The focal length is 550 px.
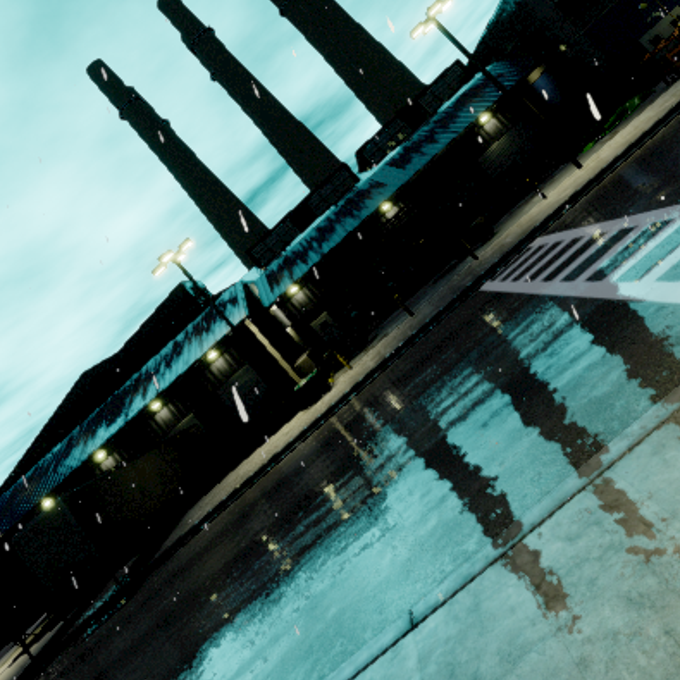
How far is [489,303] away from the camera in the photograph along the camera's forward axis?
17.4m

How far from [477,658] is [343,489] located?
306 inches

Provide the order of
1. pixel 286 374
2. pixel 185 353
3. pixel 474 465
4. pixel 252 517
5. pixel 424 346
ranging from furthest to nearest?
pixel 286 374 > pixel 185 353 > pixel 424 346 > pixel 252 517 > pixel 474 465

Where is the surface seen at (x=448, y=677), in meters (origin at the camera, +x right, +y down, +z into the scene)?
(0.87, 2.78, 5.21)

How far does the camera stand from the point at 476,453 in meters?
9.23

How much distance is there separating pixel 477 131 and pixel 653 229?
31006 millimetres

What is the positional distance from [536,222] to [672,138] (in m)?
5.31

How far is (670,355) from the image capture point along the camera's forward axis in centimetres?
736

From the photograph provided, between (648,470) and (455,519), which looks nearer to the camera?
(648,470)

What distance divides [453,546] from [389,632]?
4.97 feet

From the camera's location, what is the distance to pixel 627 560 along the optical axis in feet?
15.7

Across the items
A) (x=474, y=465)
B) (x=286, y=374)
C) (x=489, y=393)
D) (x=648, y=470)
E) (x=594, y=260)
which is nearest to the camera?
(x=648, y=470)

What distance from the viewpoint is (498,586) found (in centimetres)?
570

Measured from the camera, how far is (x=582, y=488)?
594cm

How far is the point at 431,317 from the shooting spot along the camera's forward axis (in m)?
21.5

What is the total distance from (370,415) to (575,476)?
1079 cm

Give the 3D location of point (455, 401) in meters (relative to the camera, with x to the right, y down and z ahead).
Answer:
(2.33, 1.20, 12.08)

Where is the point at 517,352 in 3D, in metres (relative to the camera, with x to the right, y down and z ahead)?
(3.54, 0.16, 11.77)

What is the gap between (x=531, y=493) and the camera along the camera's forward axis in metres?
7.15

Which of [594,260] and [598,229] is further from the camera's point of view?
[598,229]

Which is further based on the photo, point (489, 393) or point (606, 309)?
point (489, 393)

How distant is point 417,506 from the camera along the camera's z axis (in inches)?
363

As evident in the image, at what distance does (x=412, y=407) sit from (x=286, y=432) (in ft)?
38.3
